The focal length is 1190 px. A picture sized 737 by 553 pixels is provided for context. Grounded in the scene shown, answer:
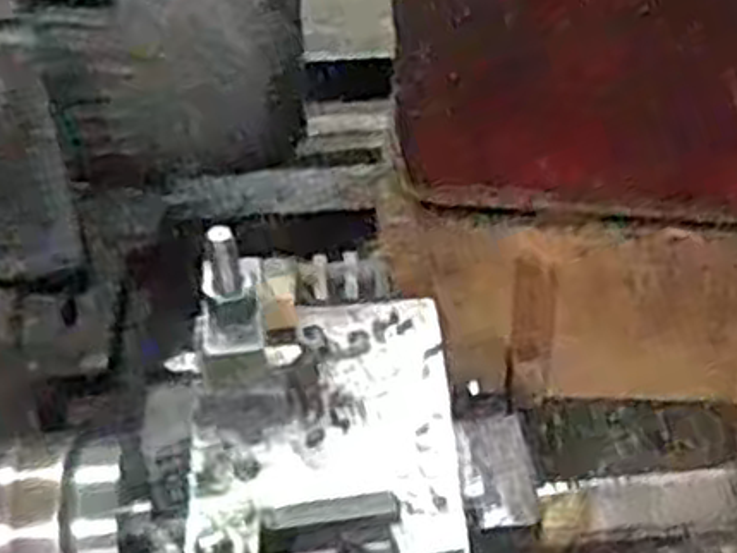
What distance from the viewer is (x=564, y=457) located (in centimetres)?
73.1

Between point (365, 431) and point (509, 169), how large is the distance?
0.188 meters

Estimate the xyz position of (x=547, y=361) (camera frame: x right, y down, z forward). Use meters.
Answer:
(0.111, 0.052, 0.724)

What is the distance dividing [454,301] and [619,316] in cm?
10.1

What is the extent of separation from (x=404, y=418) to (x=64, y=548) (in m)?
0.157

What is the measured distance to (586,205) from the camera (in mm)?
645

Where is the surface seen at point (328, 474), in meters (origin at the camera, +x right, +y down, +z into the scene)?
(-0.016, 0.084, 0.502)

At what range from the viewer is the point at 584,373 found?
73.2cm

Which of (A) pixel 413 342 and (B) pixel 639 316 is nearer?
(A) pixel 413 342

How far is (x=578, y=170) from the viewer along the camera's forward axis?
63.1 cm

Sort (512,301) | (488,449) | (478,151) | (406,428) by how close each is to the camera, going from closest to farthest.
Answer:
(406,428)
(488,449)
(478,151)
(512,301)

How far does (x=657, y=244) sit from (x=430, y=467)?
0.764ft

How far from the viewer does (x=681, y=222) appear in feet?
2.125

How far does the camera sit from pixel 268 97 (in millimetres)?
668

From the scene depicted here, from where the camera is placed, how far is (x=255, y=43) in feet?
2.161

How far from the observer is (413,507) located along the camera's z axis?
1.590 feet

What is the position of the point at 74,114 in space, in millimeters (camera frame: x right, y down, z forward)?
(-152, -85, 638)

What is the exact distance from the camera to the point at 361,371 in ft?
1.760

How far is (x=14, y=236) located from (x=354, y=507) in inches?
10.91

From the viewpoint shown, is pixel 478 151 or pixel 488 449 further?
pixel 478 151

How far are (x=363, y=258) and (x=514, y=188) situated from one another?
0.093 metres

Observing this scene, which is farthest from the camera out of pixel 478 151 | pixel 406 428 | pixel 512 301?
pixel 512 301

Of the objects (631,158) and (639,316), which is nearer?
(631,158)
